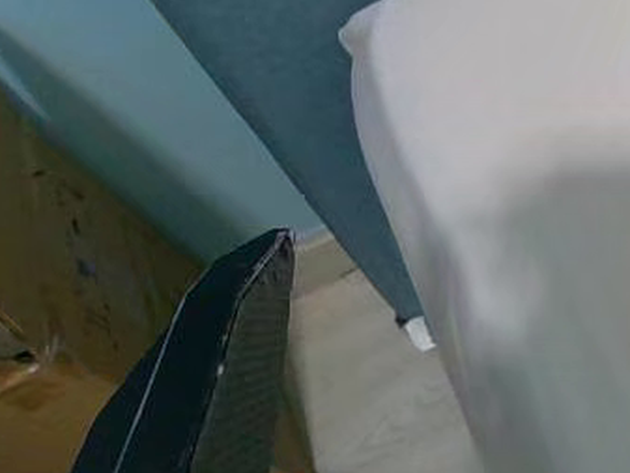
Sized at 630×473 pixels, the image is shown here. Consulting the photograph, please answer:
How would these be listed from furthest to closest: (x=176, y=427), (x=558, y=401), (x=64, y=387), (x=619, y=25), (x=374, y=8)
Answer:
(x=64, y=387)
(x=374, y=8)
(x=619, y=25)
(x=558, y=401)
(x=176, y=427)

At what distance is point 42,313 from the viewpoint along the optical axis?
437 millimetres

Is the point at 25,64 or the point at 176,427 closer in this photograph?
the point at 176,427

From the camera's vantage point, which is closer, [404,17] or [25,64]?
[404,17]

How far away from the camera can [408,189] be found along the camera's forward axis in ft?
0.956

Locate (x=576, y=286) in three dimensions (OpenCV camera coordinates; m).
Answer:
(0.077, 0.015, 0.217)

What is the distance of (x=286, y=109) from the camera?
44.9cm

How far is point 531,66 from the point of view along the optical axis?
0.274 metres

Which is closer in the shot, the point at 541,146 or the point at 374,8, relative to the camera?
the point at 541,146

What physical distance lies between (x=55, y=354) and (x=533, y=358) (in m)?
0.297

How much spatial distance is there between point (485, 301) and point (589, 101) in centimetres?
8.3

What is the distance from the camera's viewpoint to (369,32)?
34.2 cm

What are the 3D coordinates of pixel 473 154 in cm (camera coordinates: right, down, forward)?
(5.7, -2.9, 26.3)

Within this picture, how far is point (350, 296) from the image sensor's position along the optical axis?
81.3cm

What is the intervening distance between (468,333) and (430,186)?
5.8cm

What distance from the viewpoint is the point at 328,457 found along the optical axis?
29.50 inches

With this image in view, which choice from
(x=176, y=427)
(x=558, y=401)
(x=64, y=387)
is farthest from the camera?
(x=64, y=387)

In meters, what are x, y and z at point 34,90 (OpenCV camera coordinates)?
(-0.196, -0.105, 0.556)

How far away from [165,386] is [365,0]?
13.62 inches

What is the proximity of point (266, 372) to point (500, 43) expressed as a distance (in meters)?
0.229

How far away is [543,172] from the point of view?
24.3cm

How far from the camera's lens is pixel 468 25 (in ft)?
0.997

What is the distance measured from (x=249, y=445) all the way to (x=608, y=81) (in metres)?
0.215
